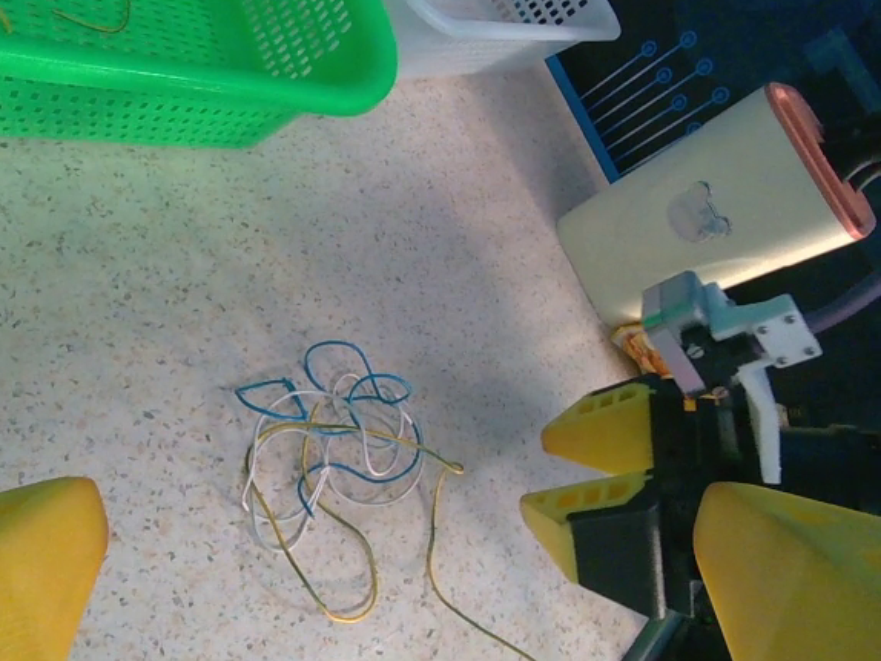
<question>up or down in the picture so the gripper points at the green basket @ column 258, row 28</question>
<answer>up</answer>
<question>Ignoring left-right and up-down, how far ahead of the fingers along the tool axis is the green basket @ column 258, row 28, in centimetres? No need to be exact.</question>
<answer>35</answer>
<question>Does the green basket @ column 258, row 28 appear on the left or right relative to the tool tip?</question>
<answer>left</answer>
